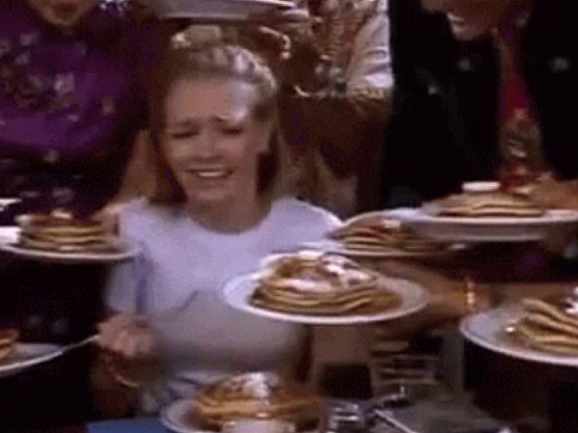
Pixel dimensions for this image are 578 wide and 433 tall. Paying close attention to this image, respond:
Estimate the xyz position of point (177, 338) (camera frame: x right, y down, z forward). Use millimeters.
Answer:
(-158, 173, 2096)

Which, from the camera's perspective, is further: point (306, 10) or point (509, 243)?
point (306, 10)

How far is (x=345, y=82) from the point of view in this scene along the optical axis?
245 centimetres

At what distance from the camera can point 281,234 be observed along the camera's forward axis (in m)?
2.16

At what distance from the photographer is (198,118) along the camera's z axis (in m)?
2.06

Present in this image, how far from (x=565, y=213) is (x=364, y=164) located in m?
0.69

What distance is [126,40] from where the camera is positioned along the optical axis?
2298 millimetres

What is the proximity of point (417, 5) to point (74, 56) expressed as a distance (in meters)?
0.54

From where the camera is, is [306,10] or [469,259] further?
[306,10]

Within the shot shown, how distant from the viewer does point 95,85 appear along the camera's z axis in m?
2.26

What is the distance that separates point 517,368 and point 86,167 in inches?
29.0

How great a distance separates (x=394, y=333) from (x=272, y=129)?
36 centimetres

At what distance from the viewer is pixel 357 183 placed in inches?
96.8

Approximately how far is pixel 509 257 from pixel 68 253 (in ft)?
1.97

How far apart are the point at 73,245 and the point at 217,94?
1.01 feet

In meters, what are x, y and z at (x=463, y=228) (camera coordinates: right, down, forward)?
(0.20, 0.01, 1.74)

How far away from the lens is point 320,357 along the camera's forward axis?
2075 mm

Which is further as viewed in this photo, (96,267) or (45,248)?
(96,267)

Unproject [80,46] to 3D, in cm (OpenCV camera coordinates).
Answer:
(-32, -26, 225)

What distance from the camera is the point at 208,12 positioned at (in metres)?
2.05

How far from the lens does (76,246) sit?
6.36ft
